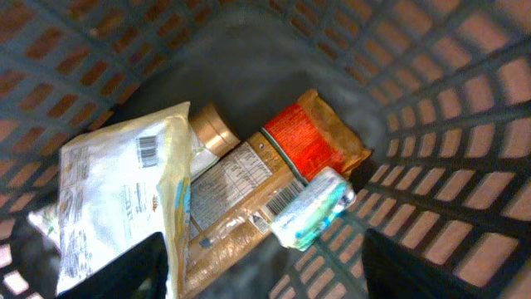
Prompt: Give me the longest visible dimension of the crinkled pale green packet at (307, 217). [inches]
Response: Around 3.0 in long.

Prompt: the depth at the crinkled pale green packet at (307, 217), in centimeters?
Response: Close to 22.4 cm.

